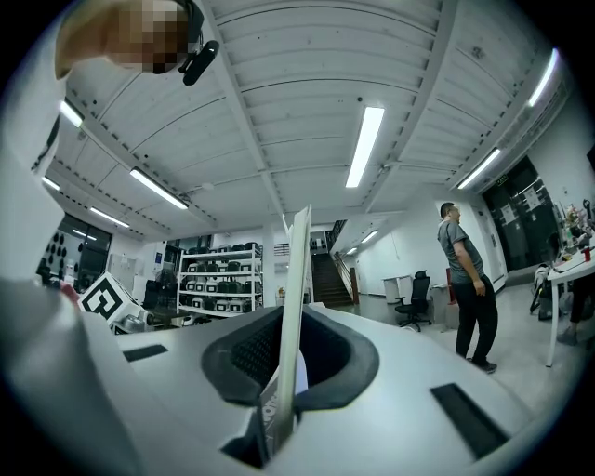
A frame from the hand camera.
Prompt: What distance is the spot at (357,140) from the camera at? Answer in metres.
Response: 1.26

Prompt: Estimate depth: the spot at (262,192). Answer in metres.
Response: 2.68

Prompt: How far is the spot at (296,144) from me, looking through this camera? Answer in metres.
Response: 1.72

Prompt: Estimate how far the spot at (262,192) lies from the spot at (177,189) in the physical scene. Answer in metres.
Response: 1.74

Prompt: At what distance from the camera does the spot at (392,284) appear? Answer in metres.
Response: 3.37

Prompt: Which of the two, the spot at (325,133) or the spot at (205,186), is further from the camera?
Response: spot at (205,186)

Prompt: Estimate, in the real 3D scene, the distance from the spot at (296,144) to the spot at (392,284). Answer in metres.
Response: 4.13

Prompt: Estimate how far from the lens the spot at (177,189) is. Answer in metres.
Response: 2.20

